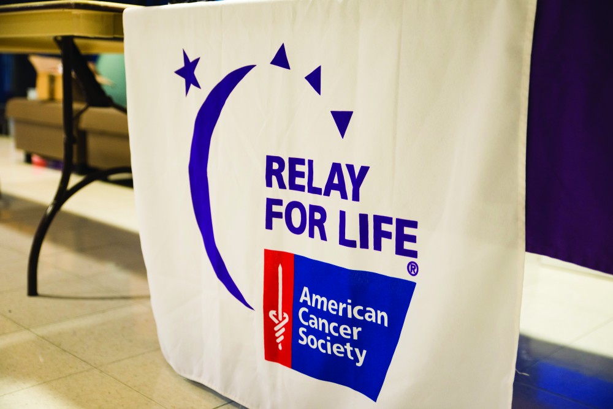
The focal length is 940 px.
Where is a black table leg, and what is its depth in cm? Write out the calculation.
Pixel: (68, 153)
Edges: (35, 295), (72, 38)
Apparent span = sqrt((72 - 35)**2 + (295 - 38)**2) = 260 px
Physical span ~ 70.0 cm
Distance = focal length * physical span / apparent span = 940 * 70.0 / 260 = 253.1 cm
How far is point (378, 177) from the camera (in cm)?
166.5
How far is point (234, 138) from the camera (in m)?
1.86
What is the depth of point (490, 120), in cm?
154.3
